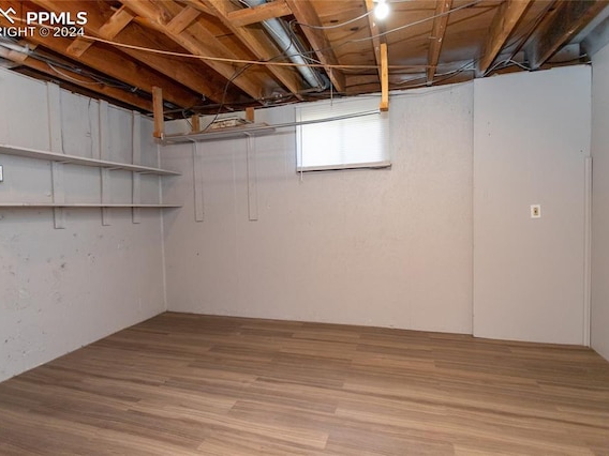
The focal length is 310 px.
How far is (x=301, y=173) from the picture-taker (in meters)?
3.38

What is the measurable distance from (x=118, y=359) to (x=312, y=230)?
2178mm

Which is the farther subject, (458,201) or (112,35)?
(458,201)

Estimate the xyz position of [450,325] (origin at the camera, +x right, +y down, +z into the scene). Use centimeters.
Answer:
(144, 96, 307)

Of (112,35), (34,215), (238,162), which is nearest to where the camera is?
(112,35)

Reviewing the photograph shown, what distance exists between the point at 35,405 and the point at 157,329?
1.34 meters

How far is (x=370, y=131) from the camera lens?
3.15 meters

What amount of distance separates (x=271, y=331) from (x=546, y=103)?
3256 millimetres

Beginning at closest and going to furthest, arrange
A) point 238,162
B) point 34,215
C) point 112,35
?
point 112,35 < point 34,215 < point 238,162

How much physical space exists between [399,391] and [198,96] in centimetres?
365

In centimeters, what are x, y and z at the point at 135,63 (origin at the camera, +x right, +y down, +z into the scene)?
(-161, -157, 289)

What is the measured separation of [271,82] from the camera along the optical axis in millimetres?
3391

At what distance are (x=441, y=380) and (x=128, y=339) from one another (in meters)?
2.88

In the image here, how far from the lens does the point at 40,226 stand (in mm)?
2562

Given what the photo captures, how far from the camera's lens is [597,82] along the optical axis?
2507 mm

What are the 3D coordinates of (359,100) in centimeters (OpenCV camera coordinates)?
(56, -131, 317)

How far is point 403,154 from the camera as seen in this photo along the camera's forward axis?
311 centimetres

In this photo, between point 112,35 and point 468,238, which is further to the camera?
point 468,238

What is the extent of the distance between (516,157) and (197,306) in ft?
12.2

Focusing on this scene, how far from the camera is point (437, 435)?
1694mm

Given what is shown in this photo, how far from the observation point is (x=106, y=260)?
125 inches

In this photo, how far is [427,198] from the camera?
3067 millimetres

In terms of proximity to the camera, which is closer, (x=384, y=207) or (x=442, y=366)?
(x=442, y=366)
